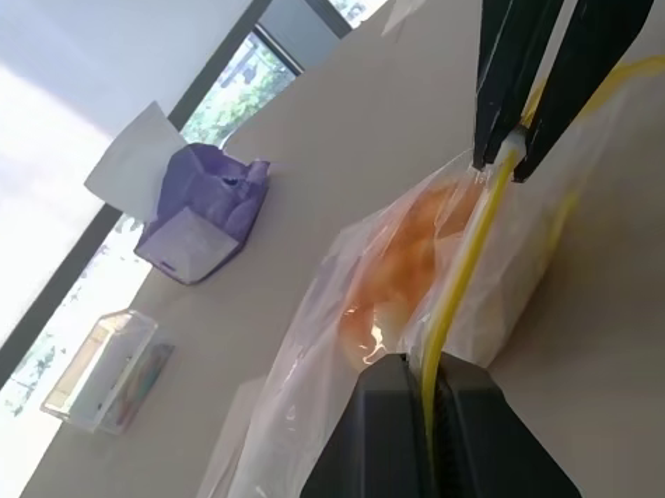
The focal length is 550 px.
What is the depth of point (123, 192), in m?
0.453
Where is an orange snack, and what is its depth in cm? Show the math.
Position in the image: (395, 273)
Opposite edges: (347, 356), (447, 181)
Span in pixels = √((447 - 347)² + (356 - 181)²) = 202 px
Actual span ≈ 7.5 cm
Depth = focal length × actual span / span in pixels = 550 × 7.5 / 202 = 20.4 cm
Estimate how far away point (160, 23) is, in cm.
91.9
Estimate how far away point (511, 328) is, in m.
0.187
